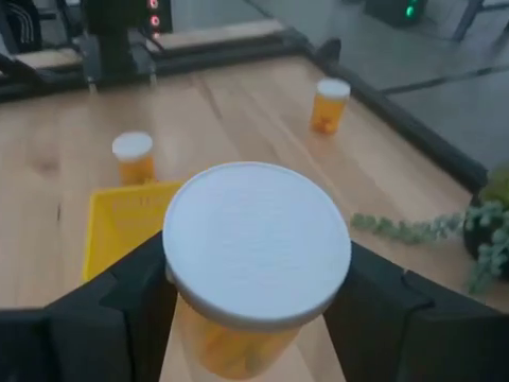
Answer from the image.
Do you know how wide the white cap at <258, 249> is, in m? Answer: I'd estimate 0.045 m.
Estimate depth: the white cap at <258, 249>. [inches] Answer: Maybe 3.2 in.
